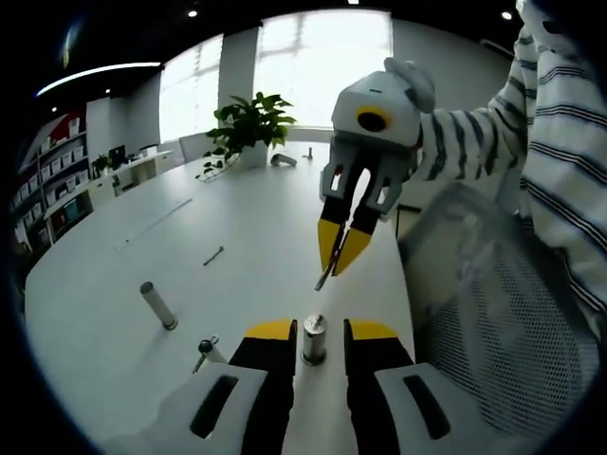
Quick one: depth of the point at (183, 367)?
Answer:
Approx. 142 mm.
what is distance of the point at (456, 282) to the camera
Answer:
Approx. 236 mm.
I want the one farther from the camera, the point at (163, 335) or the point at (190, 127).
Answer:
The point at (190, 127).
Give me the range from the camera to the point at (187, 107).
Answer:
Approx. 2544 mm.
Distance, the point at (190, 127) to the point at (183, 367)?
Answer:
Approx. 3943 mm.
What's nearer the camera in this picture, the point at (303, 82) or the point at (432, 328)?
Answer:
The point at (432, 328).
